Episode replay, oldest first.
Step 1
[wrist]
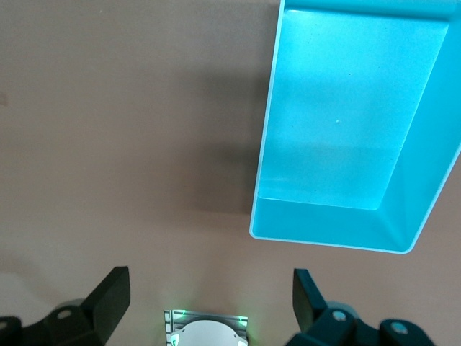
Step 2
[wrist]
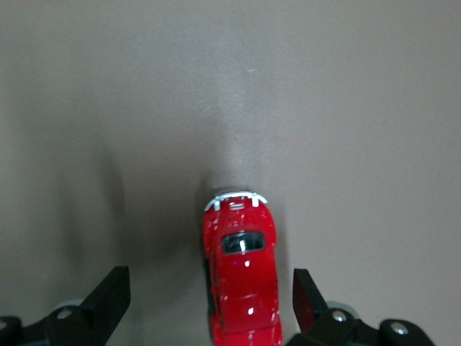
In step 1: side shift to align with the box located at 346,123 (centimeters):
19.1 right
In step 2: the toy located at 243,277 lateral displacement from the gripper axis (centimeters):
1.7 right
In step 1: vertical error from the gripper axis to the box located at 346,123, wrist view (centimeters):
10.6 up
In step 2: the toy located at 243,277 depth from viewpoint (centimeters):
15.0
